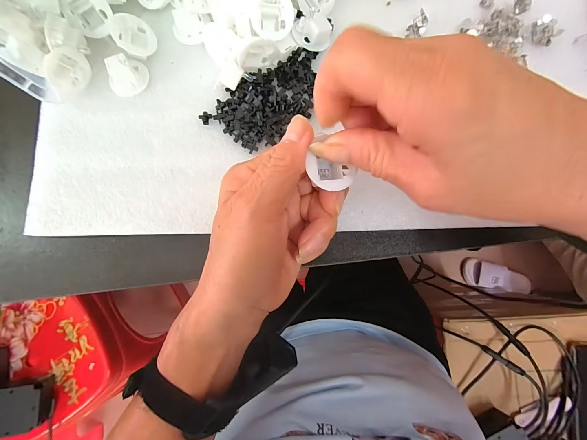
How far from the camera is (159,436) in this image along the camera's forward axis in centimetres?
16.2

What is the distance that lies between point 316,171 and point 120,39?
0.196 metres

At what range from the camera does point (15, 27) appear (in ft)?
0.620

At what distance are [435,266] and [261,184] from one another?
3.420 ft

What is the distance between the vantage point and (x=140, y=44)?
0.724ft

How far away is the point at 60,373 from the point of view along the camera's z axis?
0.513 m

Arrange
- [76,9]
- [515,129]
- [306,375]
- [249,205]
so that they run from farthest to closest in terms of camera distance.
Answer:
[306,375]
[76,9]
[249,205]
[515,129]

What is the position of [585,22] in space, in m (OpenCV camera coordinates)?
(0.250, -0.170, 0.231)

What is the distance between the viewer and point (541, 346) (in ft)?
1.521

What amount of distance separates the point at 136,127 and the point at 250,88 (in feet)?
0.327

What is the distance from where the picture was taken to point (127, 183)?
21.7 cm

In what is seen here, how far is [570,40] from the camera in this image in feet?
0.749

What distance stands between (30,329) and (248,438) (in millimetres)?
556

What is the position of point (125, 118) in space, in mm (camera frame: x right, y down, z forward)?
(-140, -84, 224)

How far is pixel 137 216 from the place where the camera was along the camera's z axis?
0.702 ft

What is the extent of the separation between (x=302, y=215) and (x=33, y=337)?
0.664 metres

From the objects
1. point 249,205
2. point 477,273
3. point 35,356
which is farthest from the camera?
point 477,273

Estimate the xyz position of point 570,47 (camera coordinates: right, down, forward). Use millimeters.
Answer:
(234, -146, 228)

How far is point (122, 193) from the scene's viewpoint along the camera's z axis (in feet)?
0.711

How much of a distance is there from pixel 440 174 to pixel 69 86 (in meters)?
0.283

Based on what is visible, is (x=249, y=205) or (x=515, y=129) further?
(x=249, y=205)

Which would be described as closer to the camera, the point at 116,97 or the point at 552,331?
the point at 116,97

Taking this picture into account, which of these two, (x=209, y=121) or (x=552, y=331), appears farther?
(x=552, y=331)
